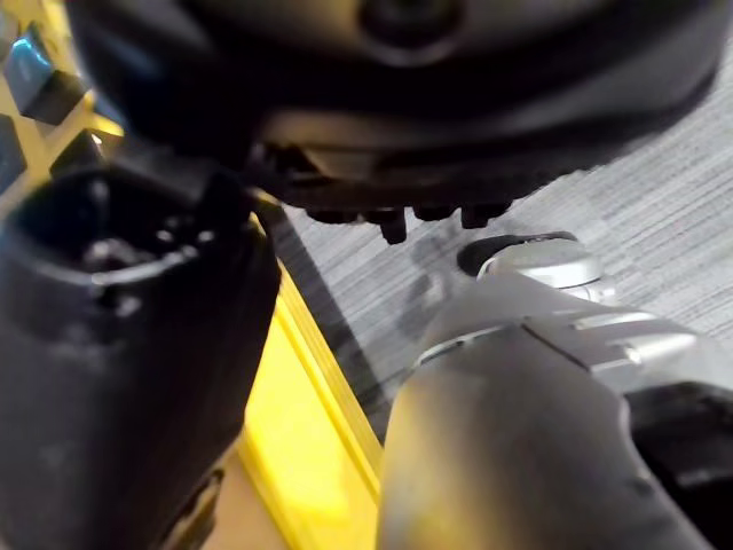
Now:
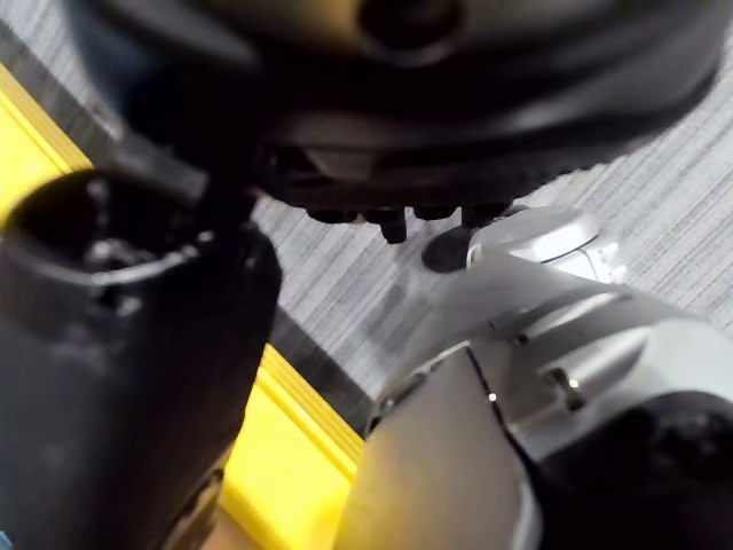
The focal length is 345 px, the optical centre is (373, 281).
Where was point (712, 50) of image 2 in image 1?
on the gripper
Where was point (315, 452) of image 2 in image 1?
[315, 400]
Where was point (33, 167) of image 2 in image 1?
hidden
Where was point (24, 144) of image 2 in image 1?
hidden
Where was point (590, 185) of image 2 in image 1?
[644, 230]
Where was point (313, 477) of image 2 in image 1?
[307, 422]
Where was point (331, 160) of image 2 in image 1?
on the gripper
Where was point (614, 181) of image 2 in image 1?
[669, 233]
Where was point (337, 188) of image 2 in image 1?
on the gripper
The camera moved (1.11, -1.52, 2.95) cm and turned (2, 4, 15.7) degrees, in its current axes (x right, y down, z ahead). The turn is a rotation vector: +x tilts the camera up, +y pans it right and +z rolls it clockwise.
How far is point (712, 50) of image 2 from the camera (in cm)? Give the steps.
In image 1: it moves with the camera, so can't triangulate
Depth by eye ~ 5.7 cm
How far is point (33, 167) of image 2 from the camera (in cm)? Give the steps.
In image 1: hidden, so can't triangulate
Depth by eye ~ 49.0 cm
